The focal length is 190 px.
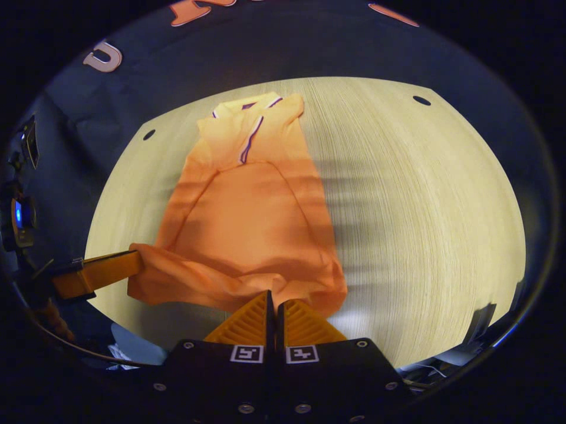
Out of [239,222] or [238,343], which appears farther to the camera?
[239,222]

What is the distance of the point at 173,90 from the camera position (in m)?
0.43

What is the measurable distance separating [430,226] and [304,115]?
317 millimetres

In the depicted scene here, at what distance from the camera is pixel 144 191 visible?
1.101 ft

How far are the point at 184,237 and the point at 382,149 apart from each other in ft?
1.11

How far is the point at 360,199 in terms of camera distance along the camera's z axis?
9.11 inches

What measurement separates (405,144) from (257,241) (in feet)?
1.00

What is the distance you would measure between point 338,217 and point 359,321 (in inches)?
5.63

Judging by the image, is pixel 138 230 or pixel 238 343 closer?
pixel 238 343

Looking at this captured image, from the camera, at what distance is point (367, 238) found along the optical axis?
206mm

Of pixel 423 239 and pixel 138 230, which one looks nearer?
pixel 423 239

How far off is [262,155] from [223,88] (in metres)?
0.43

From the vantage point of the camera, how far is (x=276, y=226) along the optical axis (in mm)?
224

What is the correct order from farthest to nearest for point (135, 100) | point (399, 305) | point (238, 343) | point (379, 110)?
1. point (135, 100)
2. point (379, 110)
3. point (399, 305)
4. point (238, 343)

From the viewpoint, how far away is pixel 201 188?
269mm

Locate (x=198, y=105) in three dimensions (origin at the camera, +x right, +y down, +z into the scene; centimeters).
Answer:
(-26.7, -39.7, 48.2)

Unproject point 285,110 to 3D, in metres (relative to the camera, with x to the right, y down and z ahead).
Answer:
(0.008, -0.239, 0.343)

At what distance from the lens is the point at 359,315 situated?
16.6 cm

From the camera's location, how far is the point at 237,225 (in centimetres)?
23.2

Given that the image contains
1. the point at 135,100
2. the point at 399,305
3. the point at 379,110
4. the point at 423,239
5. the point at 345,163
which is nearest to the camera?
the point at 399,305

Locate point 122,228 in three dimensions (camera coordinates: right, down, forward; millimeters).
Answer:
(-344, 39, 301)

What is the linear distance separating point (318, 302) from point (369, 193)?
6.55 inches

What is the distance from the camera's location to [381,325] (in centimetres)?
15.4
